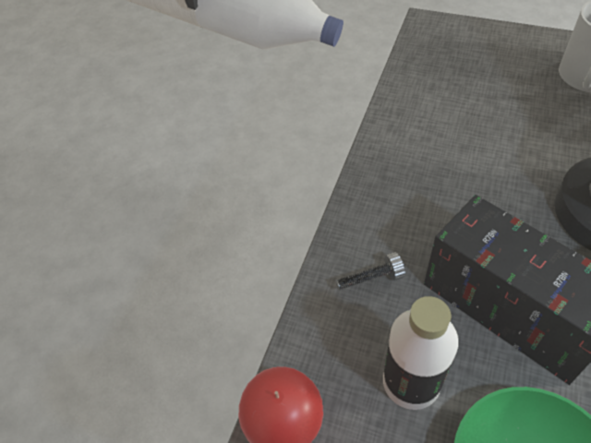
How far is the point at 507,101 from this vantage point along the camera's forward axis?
753mm

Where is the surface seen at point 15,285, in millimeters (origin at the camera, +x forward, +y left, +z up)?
(1368, 695, -159)

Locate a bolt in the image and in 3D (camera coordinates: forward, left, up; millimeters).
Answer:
(380, 270), at (583, -90, -52)

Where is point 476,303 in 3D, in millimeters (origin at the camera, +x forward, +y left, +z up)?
(540, -177, -80)

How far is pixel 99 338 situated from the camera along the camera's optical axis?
126.6cm

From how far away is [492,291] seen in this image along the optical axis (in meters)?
0.51

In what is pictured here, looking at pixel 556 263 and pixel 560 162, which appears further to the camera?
pixel 560 162

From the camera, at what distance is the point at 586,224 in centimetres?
58.4

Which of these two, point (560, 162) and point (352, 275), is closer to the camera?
point (352, 275)

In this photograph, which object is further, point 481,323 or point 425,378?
point 481,323

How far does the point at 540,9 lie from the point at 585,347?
179.1cm

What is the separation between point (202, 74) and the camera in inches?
71.81

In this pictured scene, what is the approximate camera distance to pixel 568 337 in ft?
1.55

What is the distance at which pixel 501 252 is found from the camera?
0.50 metres

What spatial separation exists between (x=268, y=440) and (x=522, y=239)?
0.29 metres

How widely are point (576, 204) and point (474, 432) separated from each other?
278 mm

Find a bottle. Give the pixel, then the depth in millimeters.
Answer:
[419,353], 431 millimeters

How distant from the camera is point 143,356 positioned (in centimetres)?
123.2

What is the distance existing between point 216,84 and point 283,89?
0.736 ft
